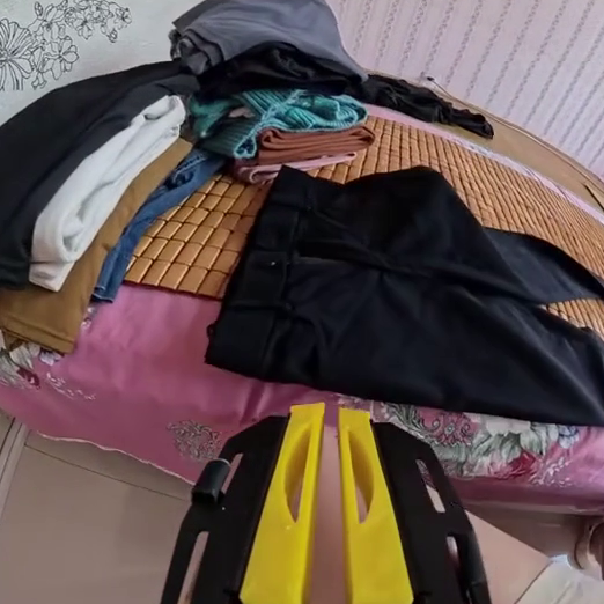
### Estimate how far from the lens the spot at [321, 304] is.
Roughly 378 millimeters.

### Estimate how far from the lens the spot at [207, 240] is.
Roughly 497 millimeters.

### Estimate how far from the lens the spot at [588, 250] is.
Roughly 767 millimeters.

